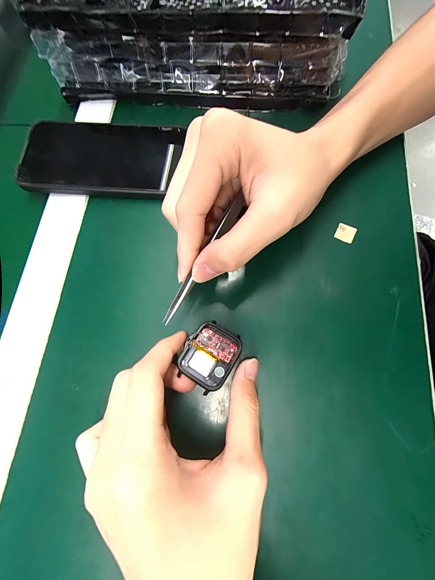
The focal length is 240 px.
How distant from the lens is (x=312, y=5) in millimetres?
188

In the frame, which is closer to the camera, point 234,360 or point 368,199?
point 234,360

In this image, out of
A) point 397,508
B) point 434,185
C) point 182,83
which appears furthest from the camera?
point 434,185

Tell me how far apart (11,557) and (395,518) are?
258 millimetres

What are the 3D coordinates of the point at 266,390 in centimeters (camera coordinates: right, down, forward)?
(3.6, 7.5, 17.5)

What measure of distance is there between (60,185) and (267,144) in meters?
0.195

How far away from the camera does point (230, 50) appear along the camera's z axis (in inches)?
7.96

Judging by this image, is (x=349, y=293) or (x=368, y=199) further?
(x=368, y=199)

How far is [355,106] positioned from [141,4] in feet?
0.669

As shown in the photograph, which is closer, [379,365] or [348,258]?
[379,365]

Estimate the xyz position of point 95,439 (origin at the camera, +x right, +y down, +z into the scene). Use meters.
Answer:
(-0.080, 0.099, 0.156)

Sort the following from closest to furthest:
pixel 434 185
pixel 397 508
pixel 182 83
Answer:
1. pixel 397 508
2. pixel 182 83
3. pixel 434 185

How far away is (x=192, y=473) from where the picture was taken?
123mm

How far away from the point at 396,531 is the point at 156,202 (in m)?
0.303

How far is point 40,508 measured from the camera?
0.552 feet

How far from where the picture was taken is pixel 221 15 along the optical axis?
0.180 m

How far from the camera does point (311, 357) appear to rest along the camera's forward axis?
18.0 centimetres

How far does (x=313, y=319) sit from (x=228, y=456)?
115 mm

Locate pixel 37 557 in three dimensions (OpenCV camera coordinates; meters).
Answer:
(-0.123, 0.183, 0.162)

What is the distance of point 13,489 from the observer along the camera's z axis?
0.170m

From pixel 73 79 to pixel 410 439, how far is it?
43.0cm

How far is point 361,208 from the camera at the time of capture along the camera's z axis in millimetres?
212

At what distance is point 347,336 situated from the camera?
0.596 feet
